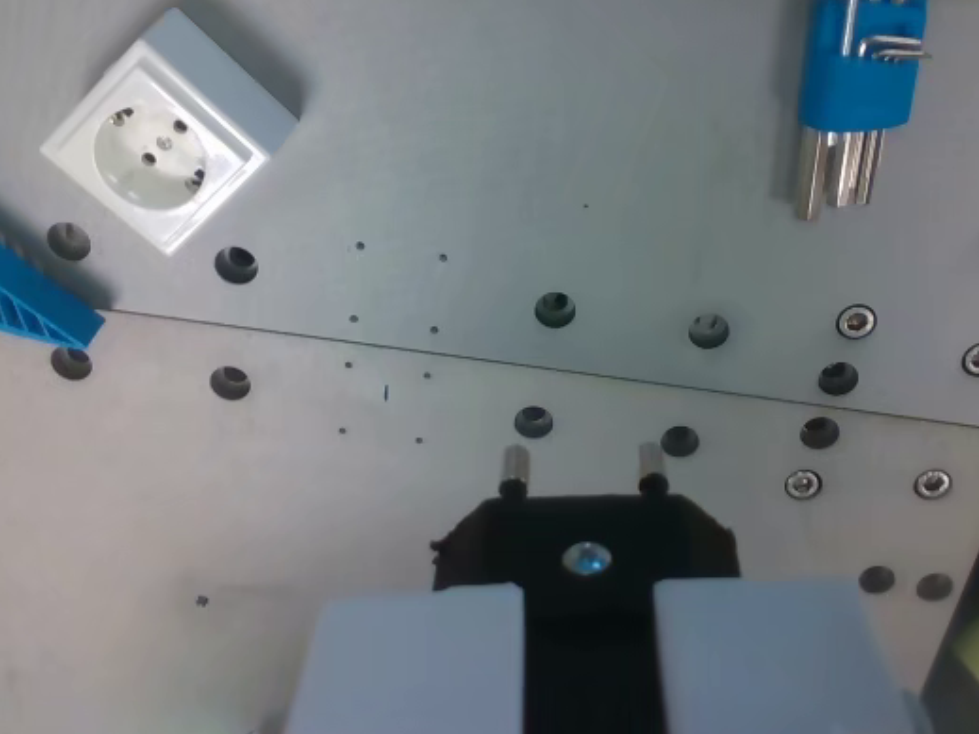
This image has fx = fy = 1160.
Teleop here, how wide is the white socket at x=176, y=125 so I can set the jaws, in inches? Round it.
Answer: 3 inches
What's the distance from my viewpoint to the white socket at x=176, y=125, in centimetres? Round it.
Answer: 44 centimetres
